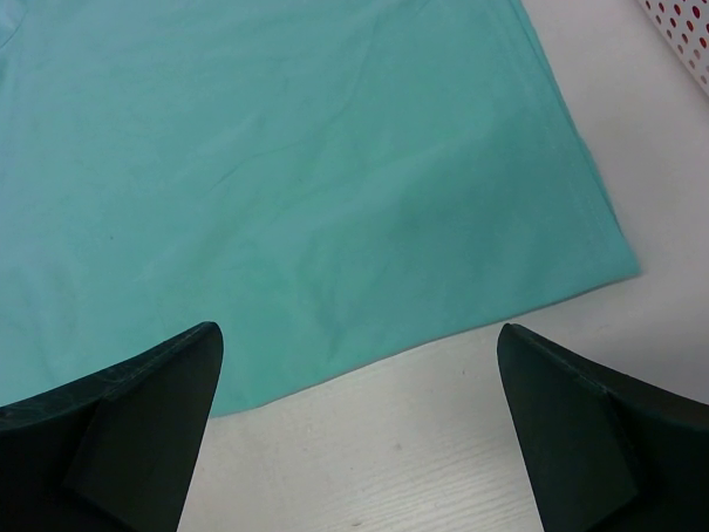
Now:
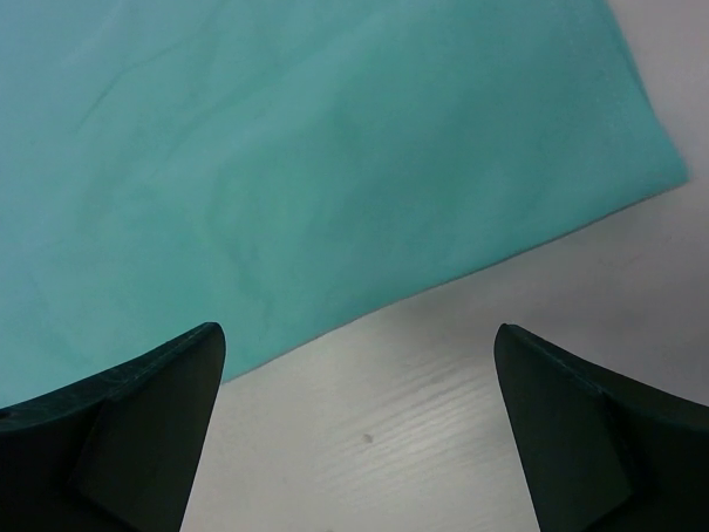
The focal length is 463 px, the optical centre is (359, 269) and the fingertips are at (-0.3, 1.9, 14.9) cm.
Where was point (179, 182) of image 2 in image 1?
[280, 239]
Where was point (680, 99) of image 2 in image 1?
[637, 221]
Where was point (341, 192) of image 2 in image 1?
[401, 258]
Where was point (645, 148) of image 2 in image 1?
[613, 249]
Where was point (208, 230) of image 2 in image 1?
[297, 275]
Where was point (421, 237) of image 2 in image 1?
[456, 295]
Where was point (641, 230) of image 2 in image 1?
[609, 305]
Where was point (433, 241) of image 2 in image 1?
[464, 299]
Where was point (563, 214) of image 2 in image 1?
[557, 288]
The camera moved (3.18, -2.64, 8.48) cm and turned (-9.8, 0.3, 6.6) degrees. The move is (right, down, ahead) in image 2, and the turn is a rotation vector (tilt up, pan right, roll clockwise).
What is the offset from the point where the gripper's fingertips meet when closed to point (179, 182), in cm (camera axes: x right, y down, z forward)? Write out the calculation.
Same point in image 1: (280, 239)
Lens distortion: small
Corrected for the turn = (280, 239) rotated by (9.8, -0.3, -6.6) degrees = (268, 168)
Parallax in x = 268 - 179 = 89 px
Pixels from centre = 268 - 359 = -91 px
Depth = (focal length × move right - pixels from centre × move ahead) / parallax = (463 × 3.18 - (-91) × 8.48) / 89 = (1472.34 - (-771.68)) / 89 = 2244.02 / 89 = 25.2 cm
Right of the camera = (x - centre x) × depth / focal length = (179 - 359) × 25.2 / 463 = -9.8 cm
Down from the camera = (y - centre y) × depth / focal length = (182 - 269) × 25.2 / 463 = -4.7 cm
From the fingertips = (right, down, depth) - fingertips = (-9.8, -4.7, 25.2) - (-0.3, 1.9, 14.9) = (-9.5, -6.6, 10.3) cm
Between the fingers? no
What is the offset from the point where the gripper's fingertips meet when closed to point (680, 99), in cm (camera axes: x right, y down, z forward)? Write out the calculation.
Same point in image 1: (637, 221)
Lens distortion: small
Corrected for the turn = (637, 221) rotated by (9.8, -0.3, -6.6) degrees = (632, 106)
Parallax in x = 632 - 680 = -48 px
Pixels from centre = 632 - 359 = 273 px
Depth = (focal length × move right - pixels from centre × move ahead) / parallax = (463 × 3.18 - 273 × 8.48) / (-48) = (1472.34 - 2315.04) / (-48) = -842.7 / (-48) = 17.6 cm
Right of the camera ≈ 12.3 cm
Down from the camera ≈ -6.6 cm
From the fingertips = (right, down, depth) - fingertips = (12.3, -6.6, 17.6) - (-0.3, 1.9, 14.9) = (12.6, -8.5, 2.7) cm
Between the fingers? no
